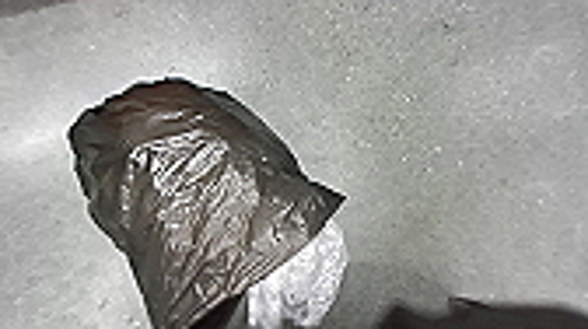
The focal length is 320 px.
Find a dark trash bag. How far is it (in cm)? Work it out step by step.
Location: (208, 208)
Endpoints: (106, 104), (260, 276)
Span in the image = √((260 − 106)² + (276 − 104)²) = 231 px
True span ≈ 25.9 cm
Depth = focal length × true span / span in the image = 320 × 25.9 / 231 = 35.9 cm
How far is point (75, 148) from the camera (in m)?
0.399
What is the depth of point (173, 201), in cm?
33.8
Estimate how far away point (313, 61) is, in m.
0.631
